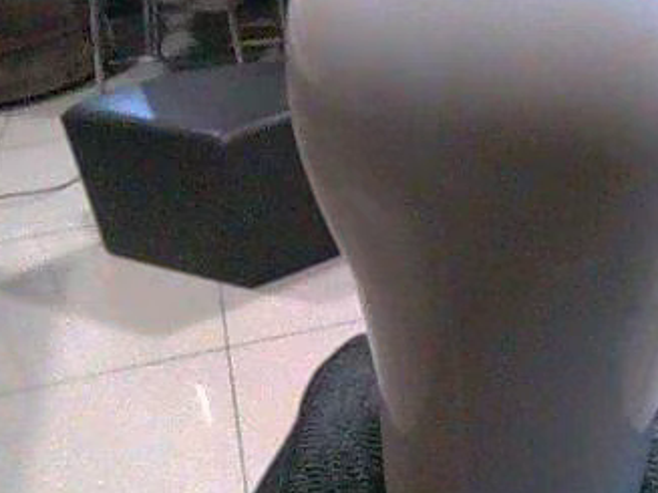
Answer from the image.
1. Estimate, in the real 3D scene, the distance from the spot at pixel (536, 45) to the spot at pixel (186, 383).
Roughly 1154 millimeters.
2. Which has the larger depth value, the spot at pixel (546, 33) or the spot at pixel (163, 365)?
The spot at pixel (163, 365) sits farther back.
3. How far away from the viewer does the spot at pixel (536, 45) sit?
It's 60 millimeters away.
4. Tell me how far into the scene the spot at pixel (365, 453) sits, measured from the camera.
I'd say 65 millimeters.
